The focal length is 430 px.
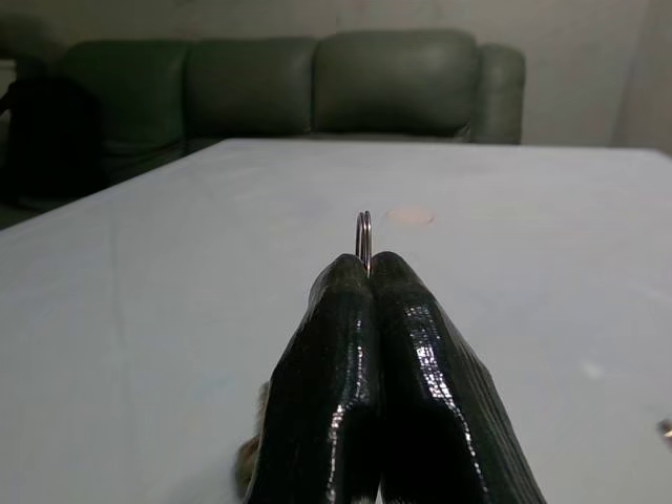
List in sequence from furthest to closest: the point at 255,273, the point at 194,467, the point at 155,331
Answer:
the point at 255,273
the point at 155,331
the point at 194,467

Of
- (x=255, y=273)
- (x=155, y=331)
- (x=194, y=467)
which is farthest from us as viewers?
(x=255, y=273)

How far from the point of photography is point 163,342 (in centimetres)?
23.5

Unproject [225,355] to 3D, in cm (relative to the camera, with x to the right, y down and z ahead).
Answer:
(-5.9, 5.9, 22.5)

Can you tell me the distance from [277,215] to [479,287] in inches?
8.26

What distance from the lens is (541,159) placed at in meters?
0.812

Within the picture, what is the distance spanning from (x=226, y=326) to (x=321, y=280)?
0.174 m

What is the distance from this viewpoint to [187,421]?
0.608 ft

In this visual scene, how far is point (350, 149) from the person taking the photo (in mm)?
801

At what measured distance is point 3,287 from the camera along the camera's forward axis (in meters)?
0.291

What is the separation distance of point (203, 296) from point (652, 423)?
24.7 centimetres

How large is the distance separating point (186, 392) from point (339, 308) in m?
0.162

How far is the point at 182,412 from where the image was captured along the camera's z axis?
0.190m

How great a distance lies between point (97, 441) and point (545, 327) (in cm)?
23.5

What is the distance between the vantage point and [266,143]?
0.790 metres

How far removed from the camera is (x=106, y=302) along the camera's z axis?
273 millimetres

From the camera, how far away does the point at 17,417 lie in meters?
0.187

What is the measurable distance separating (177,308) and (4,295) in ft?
0.396

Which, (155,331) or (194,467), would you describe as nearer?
(194,467)

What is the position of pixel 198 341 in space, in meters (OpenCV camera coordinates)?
(-0.077, 0.054, 0.236)

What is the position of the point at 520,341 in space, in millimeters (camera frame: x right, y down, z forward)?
(102, 54, 235)
